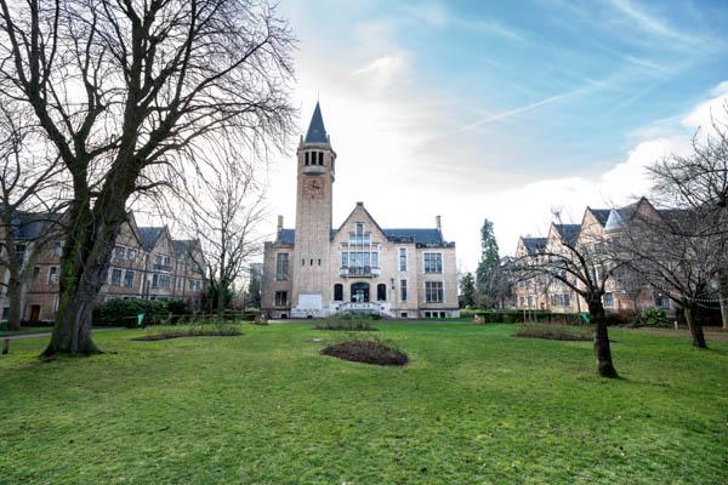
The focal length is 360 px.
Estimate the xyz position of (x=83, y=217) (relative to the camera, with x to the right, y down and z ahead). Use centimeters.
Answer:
(-829, -73, 1049)

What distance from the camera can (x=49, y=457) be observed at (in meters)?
4.11

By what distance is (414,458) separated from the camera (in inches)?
166

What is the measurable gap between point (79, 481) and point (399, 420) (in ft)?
13.1

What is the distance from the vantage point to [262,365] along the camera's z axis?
10133 mm

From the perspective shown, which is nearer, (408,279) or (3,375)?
(3,375)

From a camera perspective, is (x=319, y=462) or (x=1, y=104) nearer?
(x=319, y=462)

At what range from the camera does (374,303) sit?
43562 millimetres

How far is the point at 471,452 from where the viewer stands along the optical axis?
4.38 meters

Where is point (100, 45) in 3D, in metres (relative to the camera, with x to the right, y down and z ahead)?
(-6.71, -5.02, 9.04)

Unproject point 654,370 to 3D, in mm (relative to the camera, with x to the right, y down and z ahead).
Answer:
(8249, 3634, 10086)

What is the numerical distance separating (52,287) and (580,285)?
55.8m

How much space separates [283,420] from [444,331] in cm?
1919

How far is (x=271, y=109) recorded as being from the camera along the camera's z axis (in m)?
10.2

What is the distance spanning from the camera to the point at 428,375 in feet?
29.6

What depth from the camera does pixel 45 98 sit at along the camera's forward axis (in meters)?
8.88

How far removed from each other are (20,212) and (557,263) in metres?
13.5

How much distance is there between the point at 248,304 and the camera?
65.0 m

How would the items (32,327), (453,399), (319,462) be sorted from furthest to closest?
(32,327), (453,399), (319,462)

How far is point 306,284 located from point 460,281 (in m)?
36.7

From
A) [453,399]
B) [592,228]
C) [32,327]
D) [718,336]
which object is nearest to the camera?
[453,399]

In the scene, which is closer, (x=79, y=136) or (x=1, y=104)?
(x=1, y=104)

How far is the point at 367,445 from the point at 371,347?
25.5 feet
